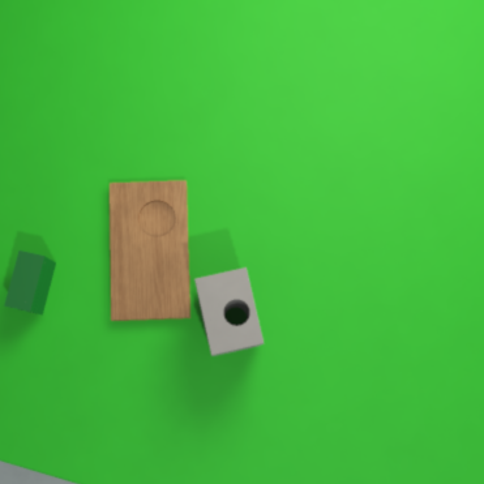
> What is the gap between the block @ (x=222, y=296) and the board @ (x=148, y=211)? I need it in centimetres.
1.0
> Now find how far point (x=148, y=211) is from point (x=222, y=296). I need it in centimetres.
15.1
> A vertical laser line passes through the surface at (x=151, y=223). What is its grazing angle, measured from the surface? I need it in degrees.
90
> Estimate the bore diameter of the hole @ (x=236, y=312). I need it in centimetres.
2.6
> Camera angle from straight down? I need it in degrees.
12
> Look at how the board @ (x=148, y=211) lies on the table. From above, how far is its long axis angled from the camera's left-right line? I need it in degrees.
88
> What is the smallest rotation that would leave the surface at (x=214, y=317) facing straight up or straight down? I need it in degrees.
0
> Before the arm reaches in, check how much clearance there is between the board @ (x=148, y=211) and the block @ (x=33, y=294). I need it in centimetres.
6.2
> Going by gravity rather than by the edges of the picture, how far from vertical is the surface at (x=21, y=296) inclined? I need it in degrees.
90
